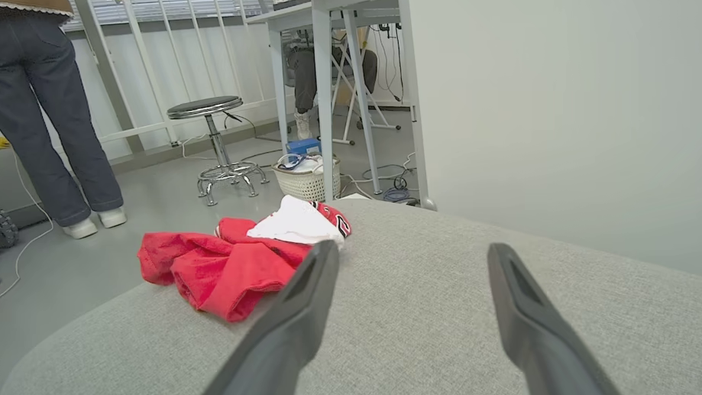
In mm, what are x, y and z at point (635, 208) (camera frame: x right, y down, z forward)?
(430, 15, 517)

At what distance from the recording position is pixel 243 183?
209.3 centimetres

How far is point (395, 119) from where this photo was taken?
3.001 meters

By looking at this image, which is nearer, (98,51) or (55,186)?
(55,186)

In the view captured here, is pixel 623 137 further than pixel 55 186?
No

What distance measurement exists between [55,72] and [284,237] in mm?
1552

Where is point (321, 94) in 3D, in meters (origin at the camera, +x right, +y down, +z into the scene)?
(-0.093, -0.335, 1.265)

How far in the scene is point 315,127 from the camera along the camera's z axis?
2.876m

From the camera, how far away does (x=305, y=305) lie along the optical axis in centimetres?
8.7

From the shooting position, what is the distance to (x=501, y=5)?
576 mm

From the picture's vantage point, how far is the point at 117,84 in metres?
2.656

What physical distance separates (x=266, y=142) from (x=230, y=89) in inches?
21.36

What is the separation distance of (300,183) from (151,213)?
822 millimetres

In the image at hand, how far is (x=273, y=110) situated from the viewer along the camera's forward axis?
3346 millimetres

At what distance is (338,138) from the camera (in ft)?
8.706

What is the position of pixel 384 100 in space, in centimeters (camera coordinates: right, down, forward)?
(28.0, -79.1, 310.4)

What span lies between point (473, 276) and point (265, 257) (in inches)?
8.32

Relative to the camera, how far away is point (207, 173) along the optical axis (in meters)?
2.014

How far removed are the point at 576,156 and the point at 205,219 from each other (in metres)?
1.510

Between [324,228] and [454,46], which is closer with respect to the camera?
[324,228]

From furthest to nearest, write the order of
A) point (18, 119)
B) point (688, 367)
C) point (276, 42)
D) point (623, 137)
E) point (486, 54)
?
point (276, 42) → point (18, 119) → point (486, 54) → point (623, 137) → point (688, 367)

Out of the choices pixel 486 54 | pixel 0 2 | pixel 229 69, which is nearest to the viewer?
pixel 486 54

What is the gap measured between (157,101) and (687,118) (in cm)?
301.6
